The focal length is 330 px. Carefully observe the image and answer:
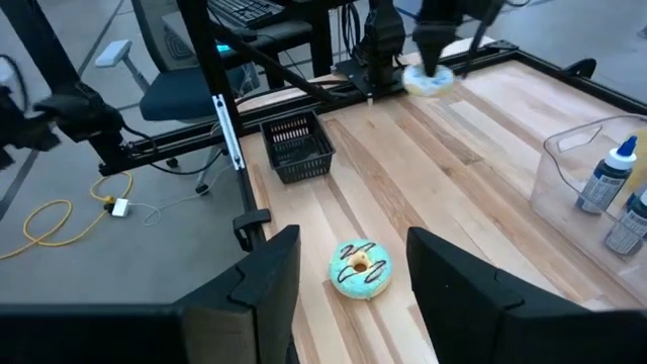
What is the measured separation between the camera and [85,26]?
411.4 cm

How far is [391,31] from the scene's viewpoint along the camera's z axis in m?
0.669

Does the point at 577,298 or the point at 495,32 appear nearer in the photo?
the point at 577,298

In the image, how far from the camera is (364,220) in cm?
51.3

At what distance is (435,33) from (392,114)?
0.291 metres

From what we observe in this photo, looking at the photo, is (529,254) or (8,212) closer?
(529,254)

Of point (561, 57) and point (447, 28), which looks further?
point (561, 57)

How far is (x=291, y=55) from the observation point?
46.45 inches

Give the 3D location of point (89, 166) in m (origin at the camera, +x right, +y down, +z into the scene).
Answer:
(-1.706, -0.128, 2.361)

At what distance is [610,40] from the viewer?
9.341ft

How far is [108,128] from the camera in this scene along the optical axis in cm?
63.9

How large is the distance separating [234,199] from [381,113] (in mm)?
1390

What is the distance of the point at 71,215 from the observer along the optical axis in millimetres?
1988

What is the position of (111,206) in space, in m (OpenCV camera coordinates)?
(-1.285, 0.137, 1.967)

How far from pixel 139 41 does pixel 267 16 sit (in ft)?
10.097

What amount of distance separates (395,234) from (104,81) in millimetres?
3688

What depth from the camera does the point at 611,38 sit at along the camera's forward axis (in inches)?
113.23
